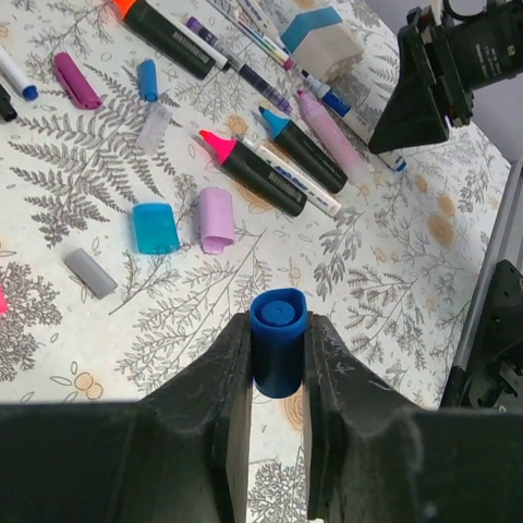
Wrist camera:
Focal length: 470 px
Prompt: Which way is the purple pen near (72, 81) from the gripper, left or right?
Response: left

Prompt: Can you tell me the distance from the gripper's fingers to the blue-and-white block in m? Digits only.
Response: 0.380

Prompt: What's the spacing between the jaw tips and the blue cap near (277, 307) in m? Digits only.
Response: 0.023

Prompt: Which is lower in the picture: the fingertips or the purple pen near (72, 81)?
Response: the fingertips

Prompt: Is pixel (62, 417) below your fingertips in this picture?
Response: yes

